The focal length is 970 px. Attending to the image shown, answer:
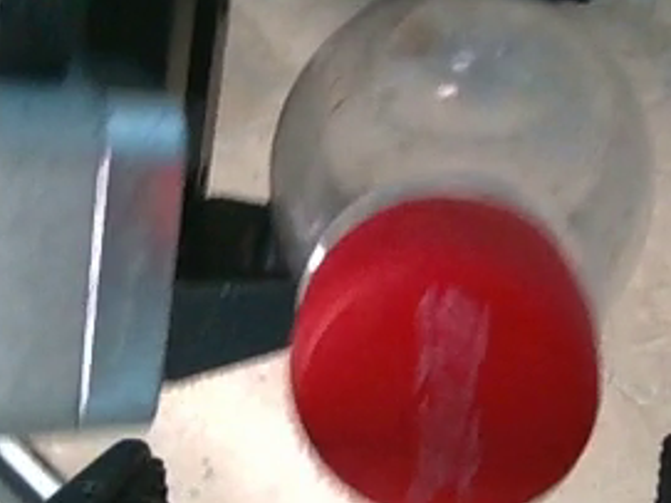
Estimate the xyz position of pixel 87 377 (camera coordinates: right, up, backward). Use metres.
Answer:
(-0.028, -0.014, -0.113)

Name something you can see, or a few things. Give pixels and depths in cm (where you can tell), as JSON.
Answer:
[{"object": "clear bottle", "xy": [461, 105]}, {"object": "red cap", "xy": [444, 358], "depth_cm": 8.8}]

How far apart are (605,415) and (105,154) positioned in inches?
9.99

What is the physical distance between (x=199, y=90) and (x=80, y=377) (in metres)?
0.10

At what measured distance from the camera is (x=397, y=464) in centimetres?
9.3

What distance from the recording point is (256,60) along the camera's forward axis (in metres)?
0.36

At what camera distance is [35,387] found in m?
0.11

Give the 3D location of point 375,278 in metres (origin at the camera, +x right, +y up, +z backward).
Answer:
(0.004, -0.002, -0.087)

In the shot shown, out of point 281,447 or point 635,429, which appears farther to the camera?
point 281,447

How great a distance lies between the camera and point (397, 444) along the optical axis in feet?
0.30

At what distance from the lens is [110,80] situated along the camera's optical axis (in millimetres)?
111

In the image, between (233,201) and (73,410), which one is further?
(233,201)

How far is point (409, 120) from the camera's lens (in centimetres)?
14.0

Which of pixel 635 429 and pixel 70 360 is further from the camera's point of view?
pixel 635 429

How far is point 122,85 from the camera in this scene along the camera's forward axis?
111mm

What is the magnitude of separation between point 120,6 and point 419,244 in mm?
90

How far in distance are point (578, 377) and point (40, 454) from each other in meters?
0.33

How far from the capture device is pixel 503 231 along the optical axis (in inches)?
3.49
